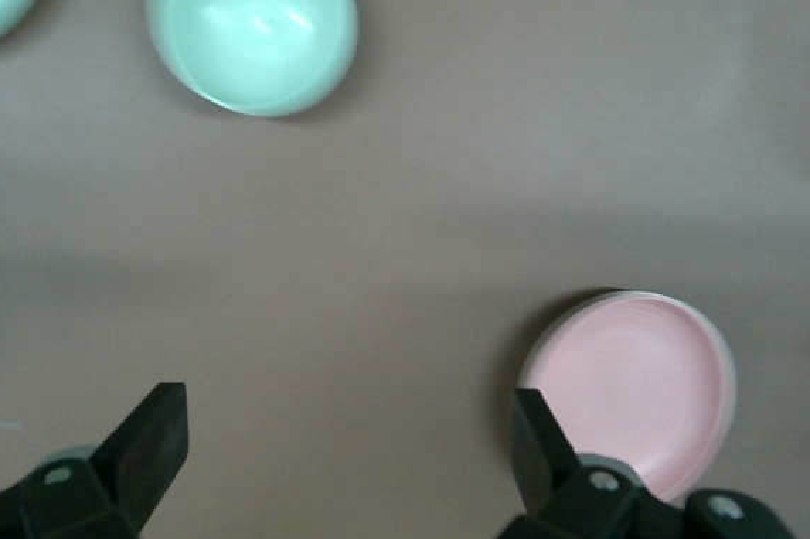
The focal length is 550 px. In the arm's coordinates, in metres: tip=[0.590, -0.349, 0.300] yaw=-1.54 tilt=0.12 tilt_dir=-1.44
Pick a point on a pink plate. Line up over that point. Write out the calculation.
Pink plate: at (632, 372)
Spot straight below the gripper: (329, 257)
Gap right in the picture ≈ 0.268 m
Gap up in the picture ≈ -0.113 m
Picture right, in the arm's axes = (cos(yaw), sin(yaw)) = (cos(-1.54), sin(-1.54)) = (0.031, -1.000)
Picture up, in the arm's axes = (-sin(yaw), cos(yaw)) = (1.000, 0.031)
Move = gap right × picture right + gap up × picture up = 0.268 × (0.031, -1.000) + (-0.113) × (1.000, 0.031) = (-0.105, -0.272) m
New position = tip + move = (0.590, -0.349) + (-0.105, -0.272) = (0.485, -0.621) m
Distance to move = √((-0.105)² + (-0.272)²) = 0.292 m
Lined up before moving (within 0.02 m)? 0.292 ≥ 0.02, so no
